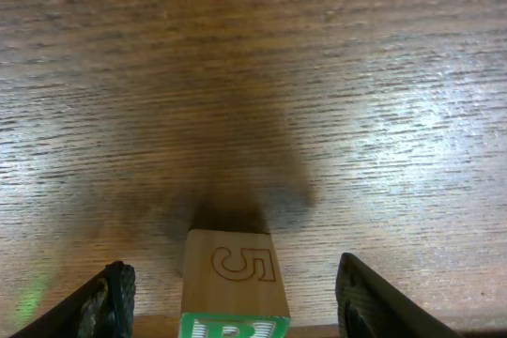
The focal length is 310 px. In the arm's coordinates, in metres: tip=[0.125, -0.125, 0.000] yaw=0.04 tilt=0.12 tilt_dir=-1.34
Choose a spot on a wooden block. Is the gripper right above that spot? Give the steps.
Wooden block: at (234, 289)
Spot straight below the gripper: (222, 277)
Gap right in the picture ~ 0.003 m
Gap up in the picture ~ 0.006 m (measured parallel to the ground, though from here the point appears below the landing spot)
Picture right, in the arm's axes = (cos(yaw), sin(yaw)) = (cos(0.04), sin(0.04)) = (0.999, 0.040)
Picture up, in the arm's axes = (-sin(yaw), cos(yaw)) = (-0.040, 0.999)
Move = gap right * picture right + gap up * picture up = 0.003 * (0.999, 0.040) + 0.006 * (-0.040, 0.999) = (0.003, 0.006) m
Goal = tip + move = (0.125, -0.125) + (0.003, 0.006) = (0.128, -0.119) m
Length of the move = sqrt(0.003**2 + 0.006**2) = 0.007 m
Lined up (within 0.02 m)? 0.007 < 0.02, so yes
